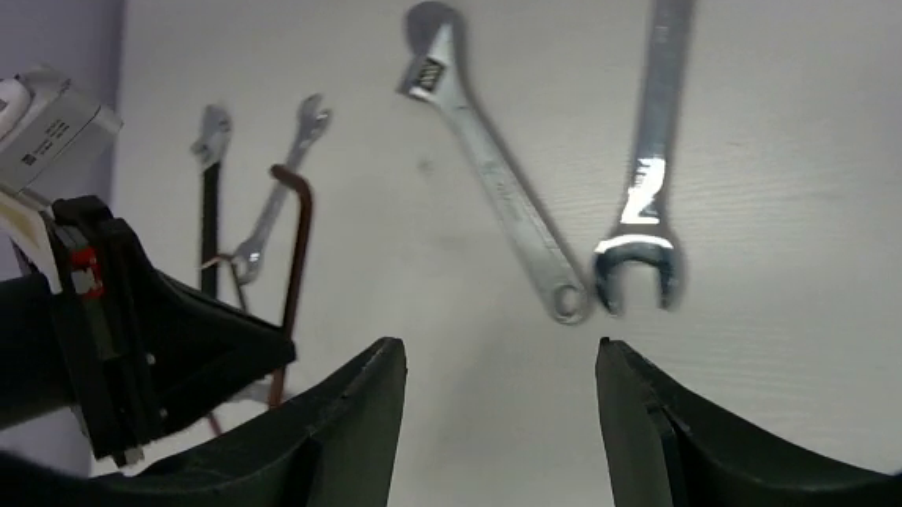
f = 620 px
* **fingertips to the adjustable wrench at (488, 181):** 24 cm.
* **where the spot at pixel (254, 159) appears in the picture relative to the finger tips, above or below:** Above.
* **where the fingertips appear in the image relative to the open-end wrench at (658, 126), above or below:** Below.
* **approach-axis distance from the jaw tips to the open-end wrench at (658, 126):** 18 cm.
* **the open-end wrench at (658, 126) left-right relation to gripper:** Right.
